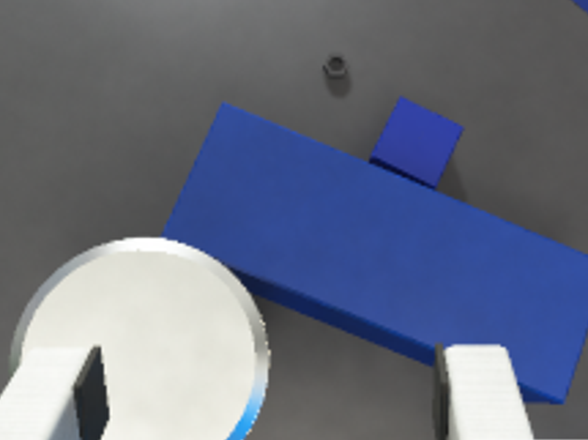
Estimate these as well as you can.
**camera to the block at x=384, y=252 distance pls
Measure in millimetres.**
Roughly 323 millimetres.

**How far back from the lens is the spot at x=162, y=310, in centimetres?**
Somewhere near 26.6 centimetres.

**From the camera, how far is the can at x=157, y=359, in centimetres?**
About 26.3 centimetres from the camera.

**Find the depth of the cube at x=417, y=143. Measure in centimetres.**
Its depth is about 36.3 centimetres.

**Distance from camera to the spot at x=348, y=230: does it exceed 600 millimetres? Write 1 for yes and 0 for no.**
0

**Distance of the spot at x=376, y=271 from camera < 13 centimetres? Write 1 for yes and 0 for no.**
0

